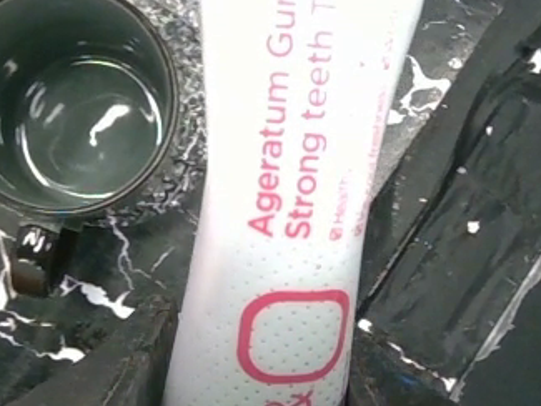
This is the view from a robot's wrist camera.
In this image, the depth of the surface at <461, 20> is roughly 38.7 cm.
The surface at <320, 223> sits 8.3 cm from the camera.
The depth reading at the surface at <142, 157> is 35.4 cm.
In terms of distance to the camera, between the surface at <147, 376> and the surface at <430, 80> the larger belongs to the surface at <430, 80>.
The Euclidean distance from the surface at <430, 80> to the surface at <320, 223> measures 31.8 cm.
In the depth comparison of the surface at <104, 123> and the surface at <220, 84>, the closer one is the surface at <220, 84>.
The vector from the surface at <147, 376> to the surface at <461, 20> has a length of 32.9 cm.
